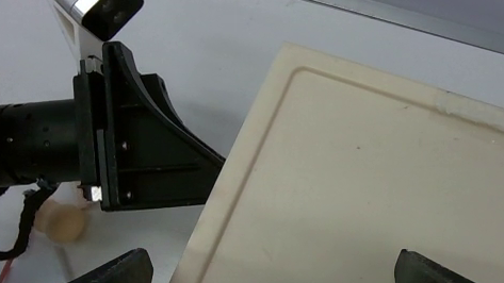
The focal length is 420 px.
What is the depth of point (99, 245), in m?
0.411
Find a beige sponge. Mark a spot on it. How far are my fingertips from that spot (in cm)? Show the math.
Where the fingertips would meet: pixel (270, 259), depth ≈ 14.9 cm
Beige sponge: pixel (66, 225), depth ≈ 40.2 cm
Ahead = object depth − fingertip depth = 40.2 − 14.9 = 25.3 cm
Right of the fingertips ≈ -19.6 cm
Down from the fingertips ≈ 0.3 cm
Distance = √(ahead² + right² + down²) = √(25.3² + (-19.6)² + 0.3²) = 32.0 cm
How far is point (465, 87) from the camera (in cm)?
42.4
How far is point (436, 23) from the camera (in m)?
0.452
